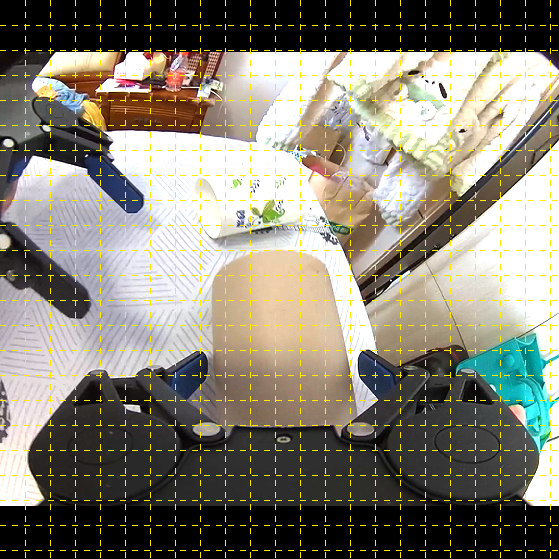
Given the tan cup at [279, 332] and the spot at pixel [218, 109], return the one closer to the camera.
the tan cup at [279, 332]
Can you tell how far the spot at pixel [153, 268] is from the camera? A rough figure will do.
~18 centimeters
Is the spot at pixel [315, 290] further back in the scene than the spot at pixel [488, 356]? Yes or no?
no
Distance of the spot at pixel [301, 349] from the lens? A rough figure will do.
~11 centimeters
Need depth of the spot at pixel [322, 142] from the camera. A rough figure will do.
~111 centimeters
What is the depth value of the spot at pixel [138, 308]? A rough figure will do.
~16 centimeters
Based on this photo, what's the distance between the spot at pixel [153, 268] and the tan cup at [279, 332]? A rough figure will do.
~12 centimeters
